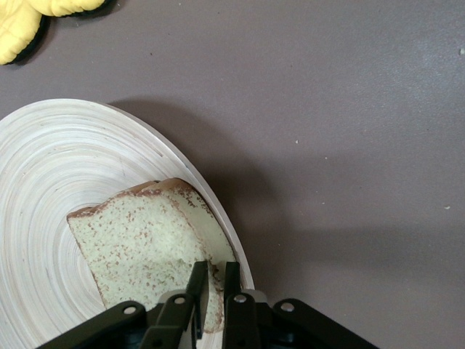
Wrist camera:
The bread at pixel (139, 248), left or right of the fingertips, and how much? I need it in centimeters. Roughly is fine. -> Left: 5 cm
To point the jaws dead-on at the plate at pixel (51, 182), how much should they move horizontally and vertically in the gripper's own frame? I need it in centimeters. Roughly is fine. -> Left: 14 cm, up: 4 cm
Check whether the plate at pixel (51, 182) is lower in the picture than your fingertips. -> No
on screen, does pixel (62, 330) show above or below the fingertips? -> Below
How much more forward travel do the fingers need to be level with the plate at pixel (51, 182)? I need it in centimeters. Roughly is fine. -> 8 cm
